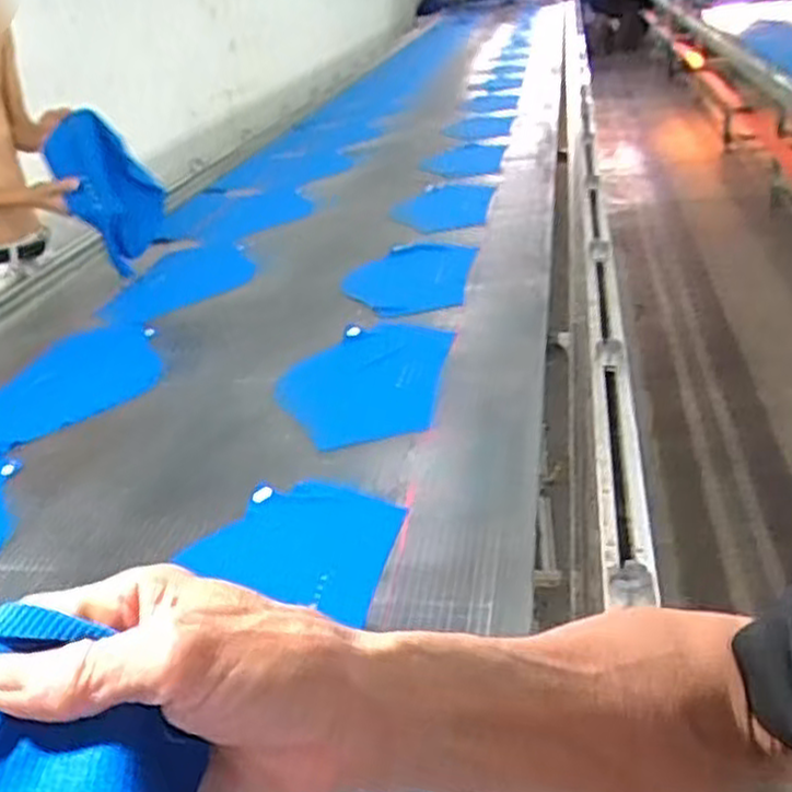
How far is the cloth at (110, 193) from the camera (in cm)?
165.6
